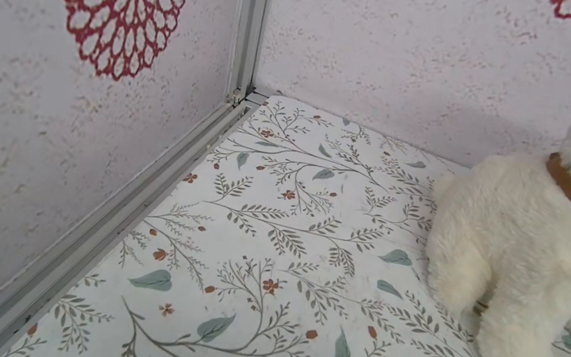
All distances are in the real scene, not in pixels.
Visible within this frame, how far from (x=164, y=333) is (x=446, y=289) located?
9.02 inches

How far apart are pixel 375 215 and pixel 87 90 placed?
30.0 cm

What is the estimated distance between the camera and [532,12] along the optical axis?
449 mm

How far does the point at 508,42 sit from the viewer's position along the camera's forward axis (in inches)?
18.47

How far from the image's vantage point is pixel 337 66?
0.554 m

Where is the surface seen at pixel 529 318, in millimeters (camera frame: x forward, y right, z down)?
(290, 166, 90)

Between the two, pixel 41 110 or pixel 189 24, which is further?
pixel 189 24

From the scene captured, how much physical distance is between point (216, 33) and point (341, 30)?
170 millimetres

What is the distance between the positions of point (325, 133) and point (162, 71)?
21.6cm

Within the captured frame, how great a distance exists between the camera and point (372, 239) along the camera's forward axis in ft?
1.251

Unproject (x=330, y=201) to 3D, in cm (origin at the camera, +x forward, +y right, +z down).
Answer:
(40.9, 4.3, 2.2)

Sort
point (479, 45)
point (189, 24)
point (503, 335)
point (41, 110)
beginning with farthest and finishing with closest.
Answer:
point (479, 45)
point (189, 24)
point (503, 335)
point (41, 110)

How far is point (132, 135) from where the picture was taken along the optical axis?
15.58 inches

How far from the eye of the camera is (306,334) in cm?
29.0

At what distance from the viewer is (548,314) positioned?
28.4 centimetres

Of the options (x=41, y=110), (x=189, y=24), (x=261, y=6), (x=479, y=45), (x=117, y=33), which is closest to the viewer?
(x=41, y=110)

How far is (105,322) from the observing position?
256 mm

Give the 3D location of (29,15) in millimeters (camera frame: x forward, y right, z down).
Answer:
(238, -175, -104)

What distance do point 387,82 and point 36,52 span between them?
1.401 ft

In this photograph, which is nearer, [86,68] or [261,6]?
[86,68]

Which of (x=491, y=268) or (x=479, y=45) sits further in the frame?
(x=479, y=45)

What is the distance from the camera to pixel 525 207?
301 millimetres

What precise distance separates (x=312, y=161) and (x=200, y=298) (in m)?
0.218
